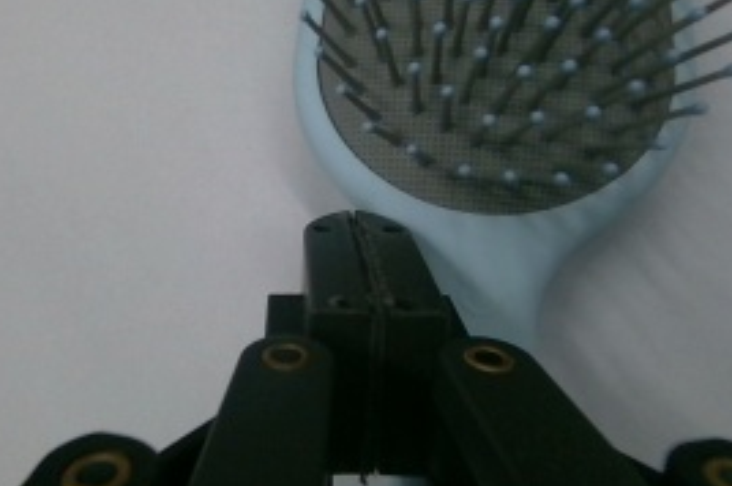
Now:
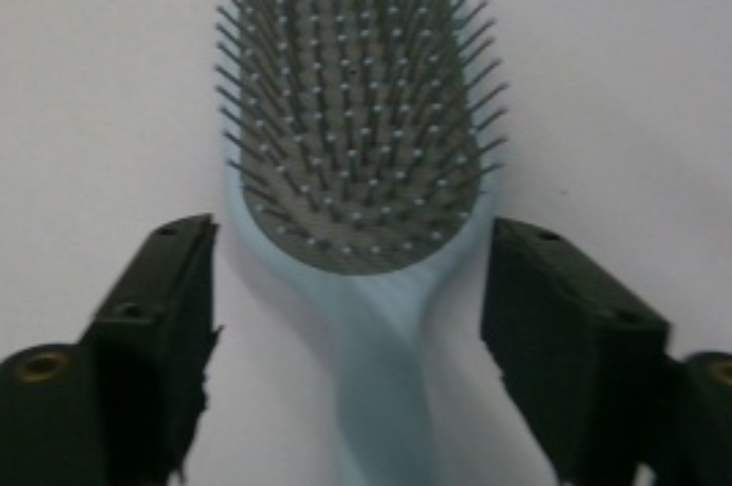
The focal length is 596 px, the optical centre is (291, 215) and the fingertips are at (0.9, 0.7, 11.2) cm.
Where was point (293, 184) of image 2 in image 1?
[393, 67]
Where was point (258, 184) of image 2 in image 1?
[342, 61]
